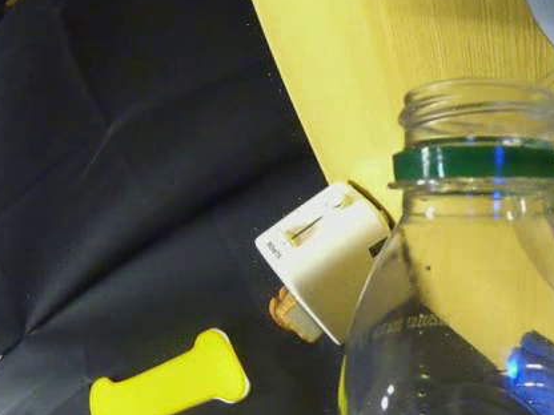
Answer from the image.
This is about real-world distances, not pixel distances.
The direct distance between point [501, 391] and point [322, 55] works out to 418 millimeters.
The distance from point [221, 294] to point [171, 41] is 550 millimeters.
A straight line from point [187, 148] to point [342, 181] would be 336 millimeters long.
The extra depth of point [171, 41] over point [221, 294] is 147 millimeters.
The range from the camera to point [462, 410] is 58 millimeters.
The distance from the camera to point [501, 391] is 56 millimeters.
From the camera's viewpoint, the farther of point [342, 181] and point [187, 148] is point [187, 148].
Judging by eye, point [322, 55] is 417 millimeters from the camera.
